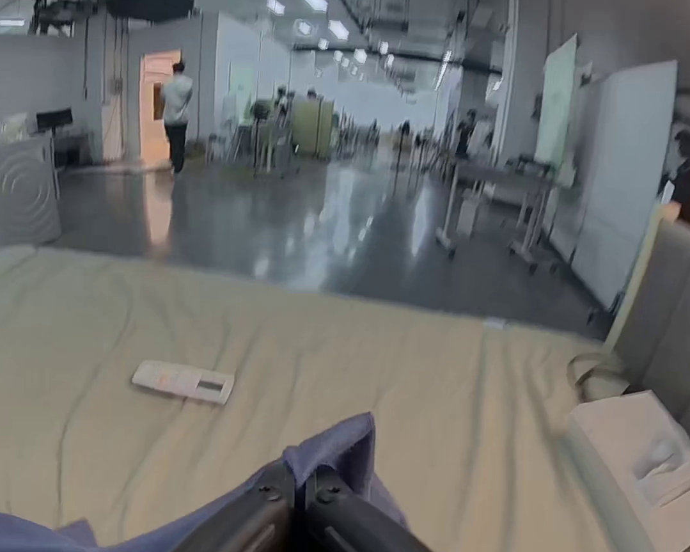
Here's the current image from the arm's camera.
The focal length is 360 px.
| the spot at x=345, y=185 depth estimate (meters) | 5.03 |
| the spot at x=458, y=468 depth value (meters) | 0.43 |
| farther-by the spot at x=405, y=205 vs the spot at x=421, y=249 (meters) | 1.38 |
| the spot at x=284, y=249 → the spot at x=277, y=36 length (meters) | 5.82 |
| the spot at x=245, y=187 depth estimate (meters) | 4.53 |
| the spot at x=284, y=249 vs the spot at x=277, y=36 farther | spot at x=277, y=36 |
